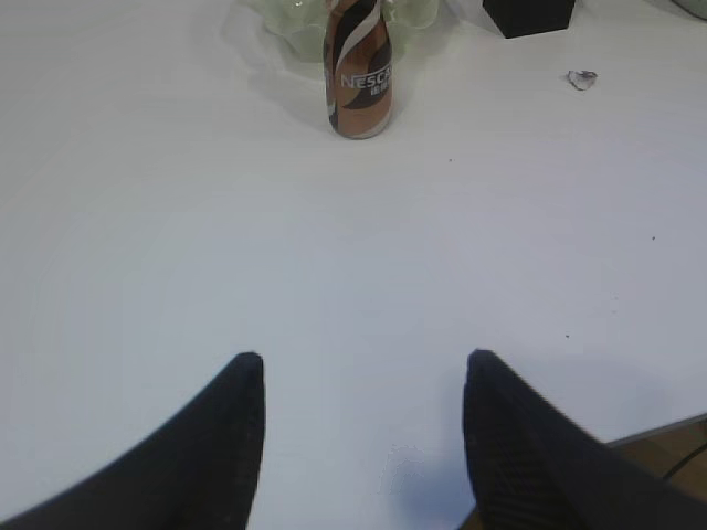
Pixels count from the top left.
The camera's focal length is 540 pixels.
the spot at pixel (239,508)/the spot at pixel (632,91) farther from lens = The spot at pixel (632,91).
